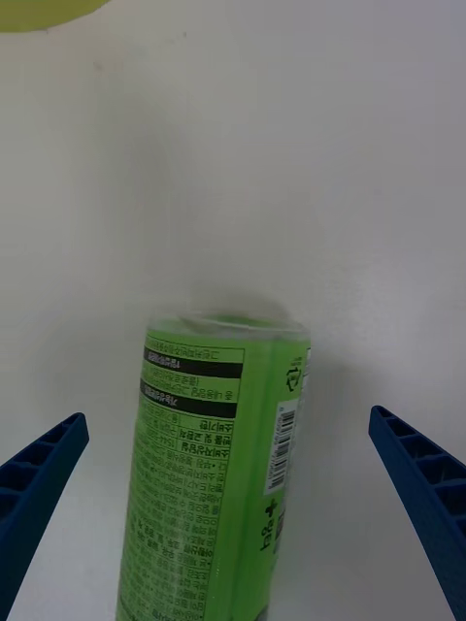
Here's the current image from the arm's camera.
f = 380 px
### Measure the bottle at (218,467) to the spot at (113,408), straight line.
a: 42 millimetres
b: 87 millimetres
b

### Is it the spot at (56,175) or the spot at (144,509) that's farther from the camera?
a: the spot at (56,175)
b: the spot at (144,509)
a

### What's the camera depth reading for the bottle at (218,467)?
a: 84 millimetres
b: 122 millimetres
b

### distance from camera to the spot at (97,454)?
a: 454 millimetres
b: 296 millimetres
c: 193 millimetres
c

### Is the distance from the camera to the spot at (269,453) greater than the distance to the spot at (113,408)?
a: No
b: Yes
a

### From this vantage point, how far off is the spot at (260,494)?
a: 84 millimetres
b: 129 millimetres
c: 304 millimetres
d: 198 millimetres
b

